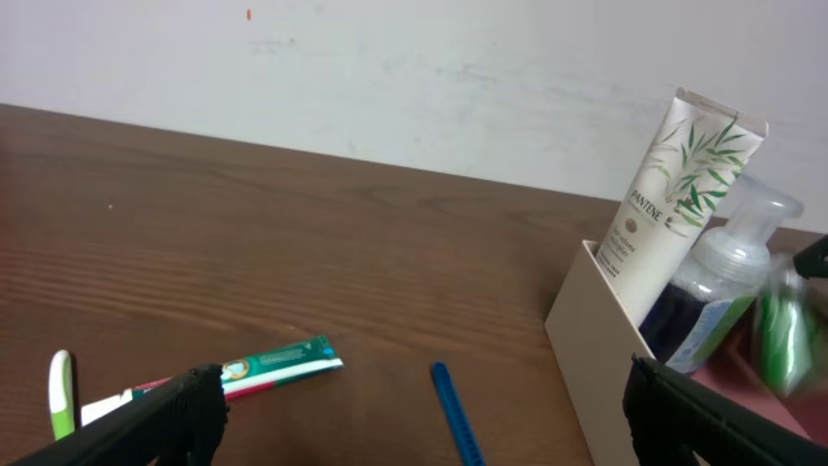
The width of the tube at [708, 137] is 51 mm.
Straight-line distance, the tube at [708, 137] to the bottle at [708, 295]: 110 mm.
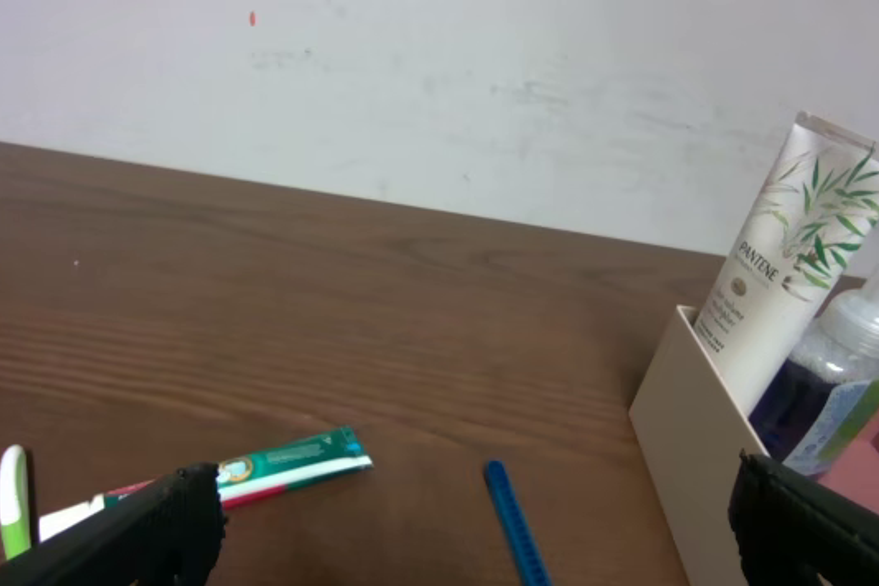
Straight-line distance, the bottle at [833, 384] to the tube at [837, 175]: 114 mm.
